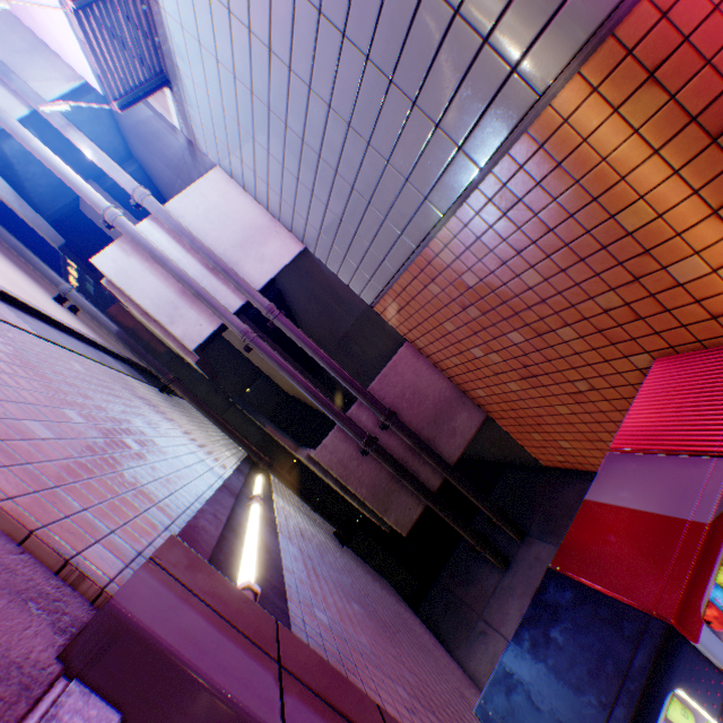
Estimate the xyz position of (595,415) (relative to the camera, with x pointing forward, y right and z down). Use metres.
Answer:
(4.77, 3.09, 0.71)

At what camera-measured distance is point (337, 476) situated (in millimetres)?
5934

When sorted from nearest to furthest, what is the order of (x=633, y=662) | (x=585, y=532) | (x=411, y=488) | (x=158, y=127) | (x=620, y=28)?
1. (x=633, y=662)
2. (x=620, y=28)
3. (x=585, y=532)
4. (x=411, y=488)
5. (x=158, y=127)

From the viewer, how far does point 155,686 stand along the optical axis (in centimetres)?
91

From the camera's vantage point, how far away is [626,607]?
2178 mm

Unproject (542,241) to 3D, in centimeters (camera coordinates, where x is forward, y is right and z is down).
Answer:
(337, 169, -112)

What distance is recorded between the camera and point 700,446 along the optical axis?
252 centimetres

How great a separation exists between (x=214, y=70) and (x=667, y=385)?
20.2 ft

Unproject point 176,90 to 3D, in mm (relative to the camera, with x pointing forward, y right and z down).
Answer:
(5492, -2806, -4111)

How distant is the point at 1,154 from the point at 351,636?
9560 millimetres

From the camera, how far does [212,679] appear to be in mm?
943

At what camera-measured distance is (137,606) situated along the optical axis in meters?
0.96

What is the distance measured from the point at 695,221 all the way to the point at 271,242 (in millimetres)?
5647

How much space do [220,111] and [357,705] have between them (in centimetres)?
648

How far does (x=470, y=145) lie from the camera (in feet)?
10.3

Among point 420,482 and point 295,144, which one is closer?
point 295,144

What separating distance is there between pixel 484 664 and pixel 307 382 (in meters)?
4.69

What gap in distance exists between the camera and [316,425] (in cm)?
1020

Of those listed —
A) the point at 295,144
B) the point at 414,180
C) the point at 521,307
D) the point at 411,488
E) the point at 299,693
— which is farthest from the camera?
the point at 411,488

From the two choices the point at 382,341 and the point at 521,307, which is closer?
the point at 521,307

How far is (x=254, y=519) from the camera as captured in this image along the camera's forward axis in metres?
3.04

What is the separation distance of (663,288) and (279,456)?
11396mm
